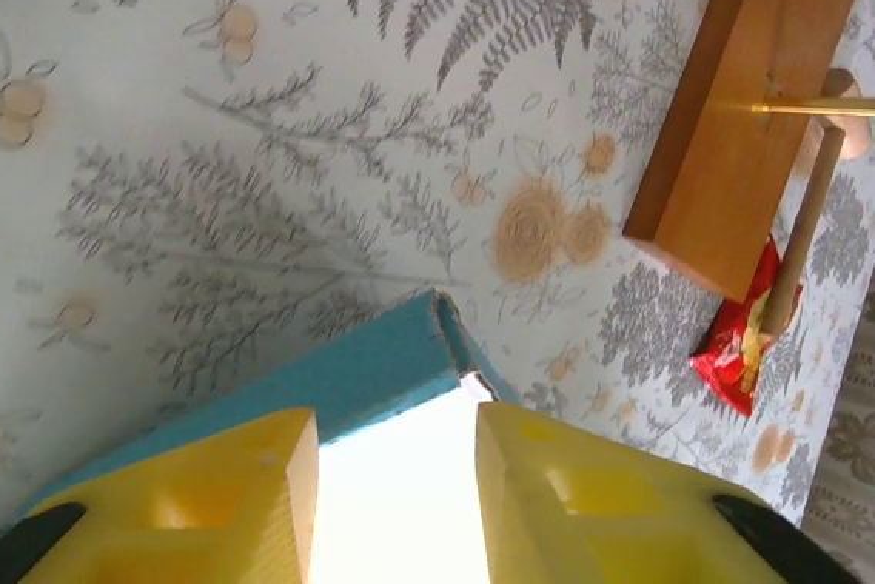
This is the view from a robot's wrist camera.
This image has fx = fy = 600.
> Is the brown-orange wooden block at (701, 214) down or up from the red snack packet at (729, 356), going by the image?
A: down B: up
B
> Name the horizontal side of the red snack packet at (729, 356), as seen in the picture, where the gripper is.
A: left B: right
A
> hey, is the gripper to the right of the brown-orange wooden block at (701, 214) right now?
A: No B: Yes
A
